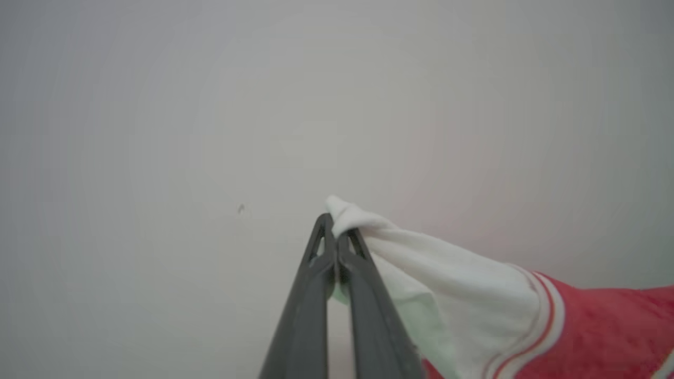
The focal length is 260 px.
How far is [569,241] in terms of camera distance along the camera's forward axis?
0.274 meters

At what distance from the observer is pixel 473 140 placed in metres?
0.326

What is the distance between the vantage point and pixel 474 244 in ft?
0.870

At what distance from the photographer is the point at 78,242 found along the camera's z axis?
0.304 m

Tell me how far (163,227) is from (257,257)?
0.398 ft

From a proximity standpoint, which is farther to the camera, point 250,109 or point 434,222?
point 250,109

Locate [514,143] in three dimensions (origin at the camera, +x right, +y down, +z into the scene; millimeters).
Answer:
(226, -50, 323)

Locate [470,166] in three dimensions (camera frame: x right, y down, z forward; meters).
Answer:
(0.170, -0.021, 0.326)

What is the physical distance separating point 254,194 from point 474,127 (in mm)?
290

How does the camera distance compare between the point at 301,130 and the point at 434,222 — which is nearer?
the point at 434,222

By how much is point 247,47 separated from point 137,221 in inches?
10.01

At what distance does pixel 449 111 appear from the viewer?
0.324 metres

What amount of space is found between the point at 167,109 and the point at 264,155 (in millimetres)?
133

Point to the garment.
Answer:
(589, 326)

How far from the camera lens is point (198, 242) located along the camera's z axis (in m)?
0.320

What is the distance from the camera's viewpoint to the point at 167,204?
12.48 inches

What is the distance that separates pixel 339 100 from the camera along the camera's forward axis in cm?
32.4
